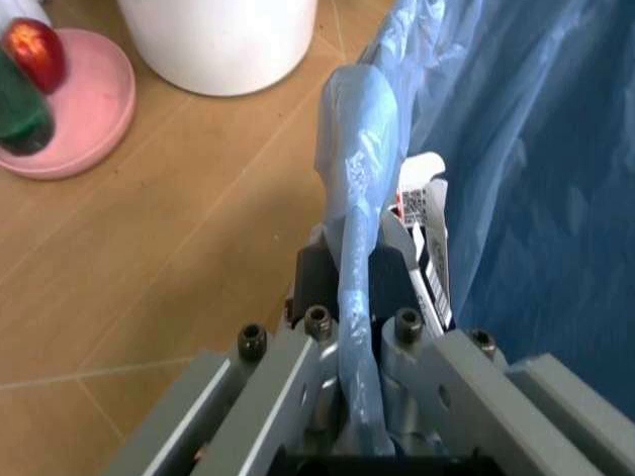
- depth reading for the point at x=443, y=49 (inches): 6.7
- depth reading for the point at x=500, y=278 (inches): 9.0
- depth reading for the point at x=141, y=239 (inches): 17.8
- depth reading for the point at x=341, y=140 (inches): 4.4
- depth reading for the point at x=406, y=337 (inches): 3.6
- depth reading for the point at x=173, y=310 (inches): 16.8
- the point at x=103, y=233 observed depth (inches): 17.6
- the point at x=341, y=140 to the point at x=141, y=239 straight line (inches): 16.7
